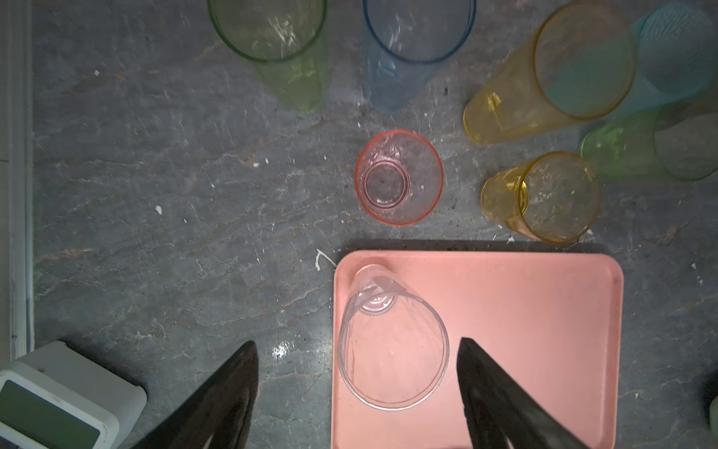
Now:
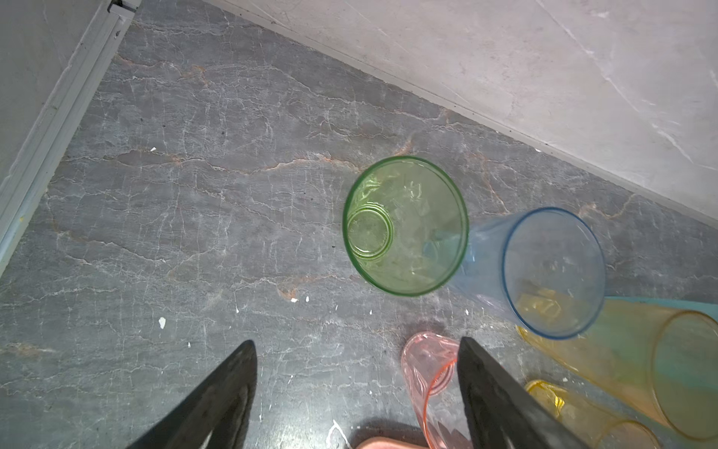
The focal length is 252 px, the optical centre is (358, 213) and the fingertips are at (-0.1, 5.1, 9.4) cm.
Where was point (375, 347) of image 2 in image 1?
[337, 184]
